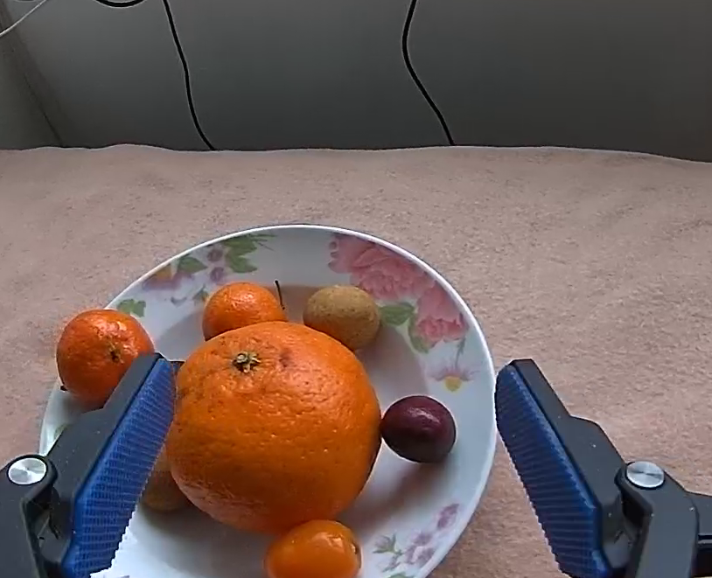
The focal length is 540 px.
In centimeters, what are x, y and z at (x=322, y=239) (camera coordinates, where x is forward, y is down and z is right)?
(23.9, -2.2, -1.5)

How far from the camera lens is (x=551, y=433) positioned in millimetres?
90

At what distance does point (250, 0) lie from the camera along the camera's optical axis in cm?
39.9

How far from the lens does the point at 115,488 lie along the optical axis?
8.2cm

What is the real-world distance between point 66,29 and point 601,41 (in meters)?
0.526

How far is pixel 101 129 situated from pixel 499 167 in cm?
48.9

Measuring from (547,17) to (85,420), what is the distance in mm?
398

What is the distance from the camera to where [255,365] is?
0.534 ft

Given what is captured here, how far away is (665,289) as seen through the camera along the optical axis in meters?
0.223

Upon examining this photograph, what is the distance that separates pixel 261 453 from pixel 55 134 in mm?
641

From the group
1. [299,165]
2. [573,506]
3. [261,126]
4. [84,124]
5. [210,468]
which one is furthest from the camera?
[84,124]

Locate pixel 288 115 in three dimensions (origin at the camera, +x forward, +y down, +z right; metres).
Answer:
(0.479, -0.160, -0.063)

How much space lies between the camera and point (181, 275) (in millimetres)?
244

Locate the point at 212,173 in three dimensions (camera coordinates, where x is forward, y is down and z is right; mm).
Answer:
(341, -75, -95)

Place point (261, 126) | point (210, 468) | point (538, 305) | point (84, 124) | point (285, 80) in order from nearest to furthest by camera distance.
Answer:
1. point (210, 468)
2. point (538, 305)
3. point (285, 80)
4. point (261, 126)
5. point (84, 124)

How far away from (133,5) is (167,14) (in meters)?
0.043

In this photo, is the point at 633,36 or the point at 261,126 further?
the point at 261,126

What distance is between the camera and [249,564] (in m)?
0.167

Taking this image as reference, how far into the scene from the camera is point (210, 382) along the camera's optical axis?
6.36 inches

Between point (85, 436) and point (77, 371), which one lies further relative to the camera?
point (77, 371)

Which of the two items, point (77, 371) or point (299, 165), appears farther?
point (299, 165)

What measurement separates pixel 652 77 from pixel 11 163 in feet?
1.845

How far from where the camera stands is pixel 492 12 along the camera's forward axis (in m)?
0.361
